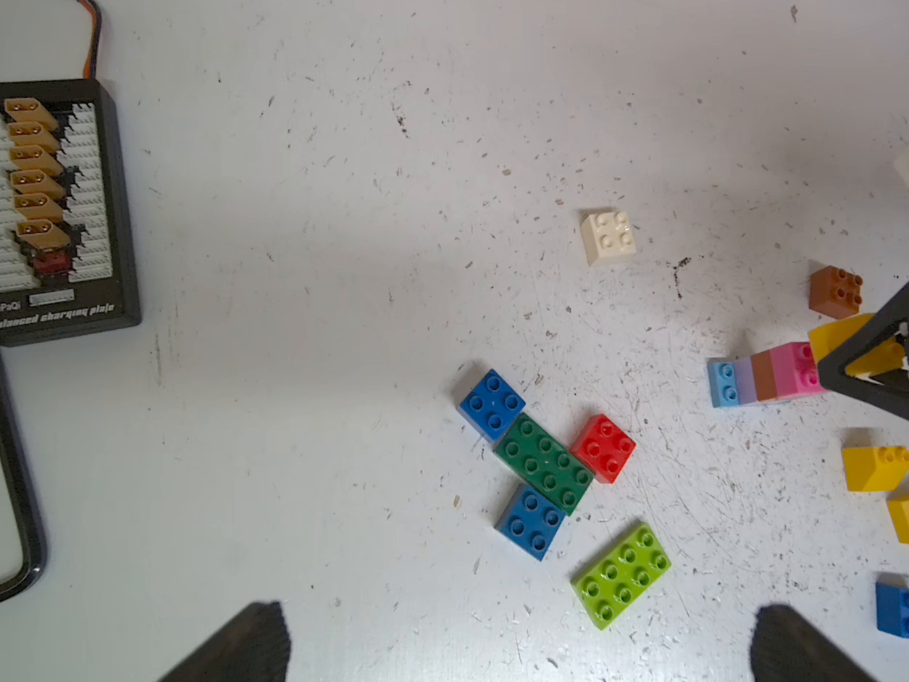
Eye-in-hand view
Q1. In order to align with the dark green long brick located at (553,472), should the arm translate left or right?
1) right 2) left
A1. 1

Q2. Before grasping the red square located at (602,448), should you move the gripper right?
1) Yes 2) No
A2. 1

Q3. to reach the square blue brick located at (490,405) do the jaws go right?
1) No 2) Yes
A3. 1

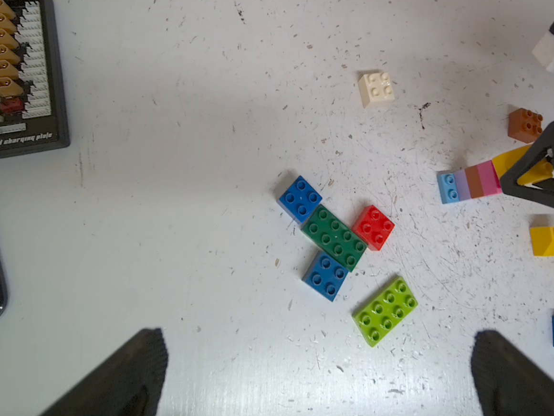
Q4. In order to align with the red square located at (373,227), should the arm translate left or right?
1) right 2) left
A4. 1

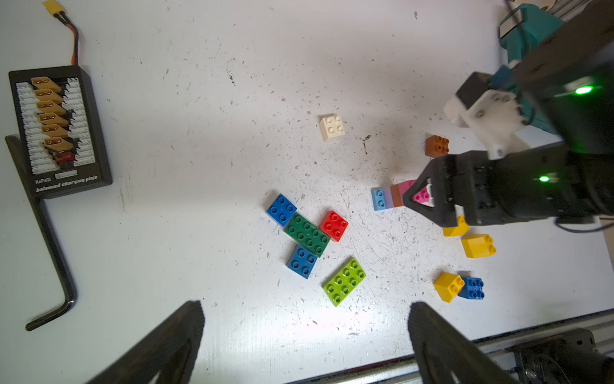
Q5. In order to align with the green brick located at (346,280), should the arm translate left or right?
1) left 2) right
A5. 2

